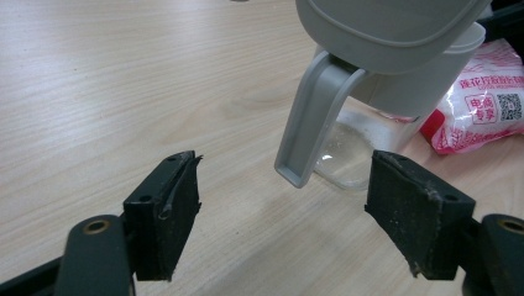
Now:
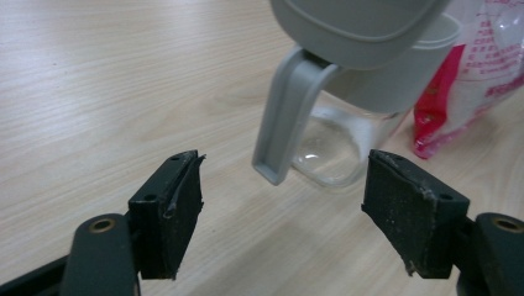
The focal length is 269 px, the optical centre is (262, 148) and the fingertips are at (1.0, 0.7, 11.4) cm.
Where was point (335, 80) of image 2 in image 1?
[361, 84]
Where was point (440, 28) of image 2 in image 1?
[468, 35]
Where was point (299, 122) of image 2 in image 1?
[326, 125]
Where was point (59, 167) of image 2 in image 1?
[86, 169]
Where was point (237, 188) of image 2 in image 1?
[259, 190]
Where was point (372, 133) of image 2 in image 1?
[393, 137]
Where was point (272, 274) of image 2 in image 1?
[296, 276]
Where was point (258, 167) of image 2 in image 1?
[281, 169]
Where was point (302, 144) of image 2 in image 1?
[324, 147]
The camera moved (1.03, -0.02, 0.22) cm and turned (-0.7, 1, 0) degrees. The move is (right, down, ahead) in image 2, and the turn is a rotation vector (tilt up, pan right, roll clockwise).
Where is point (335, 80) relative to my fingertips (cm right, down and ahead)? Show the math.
In image 1: (361, 84)
Lens distortion: small
Without the rotation = (361, 84) rotated by (0.7, -1, 0) degrees = (356, 81)
Shift in x = 356 - 335 = 21 px
Pixels from centre = 356 - 262 = 94 px
Depth = (focal length × move right - pixels from centre × move ahead) / shift = (269 × 1.03 - 94 × 0.22) / 21 = (277.07 - 20.68) / 21 = 256.39 / 21 = 12.2 cm
Right of the camera = (x - centre x) × depth / focal length = (335 - 262) × 12.2 / 269 = 3.3 cm
Down from the camera = (y - centre y) × depth / focal length = (80 - 148) × 12.2 / 269 = -3.1 cm
Offset = (right, down, depth) - fingertips = (3.3, -3.1, 12.2) - (1.0, 0.7, 11.4) = (2.3, -3.8, 0.8) cm
If I closed now, would that point be between the fingertips? no
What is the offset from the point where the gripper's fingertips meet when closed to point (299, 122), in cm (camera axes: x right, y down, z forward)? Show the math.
In image 1: (326, 125)
Lens distortion: small
Without the rotation = (326, 125) rotated by (0.7, -1, 0) degrees = (321, 122)
Shift in x = 321 - 299 = 22 px
Pixels from centre = 321 - 262 = 59 px
Depth = (focal length × move right - pixels from centre × move ahead) / shift = (269 × 1.03 - 59 × 0.22) / 22 = (277.07 - 12.98) / 22 = 264.09 / 22 = 12.0 cm
Right of the camera = (x - centre x) × depth / focal length = (299 - 262) × 12.0 / 269 = 1.7 cm
Down from the camera = (y - centre y) × depth / focal length = (122 - 148) × 12.0 / 269 = -1.2 cm
Offset = (right, down, depth) - fingertips = (1.7, -1.2, 12.0) - (1.0, 0.7, 11.4) = (0.7, -1.9, 0.6) cm
If I closed now, would that point be between the fingertips? maybe
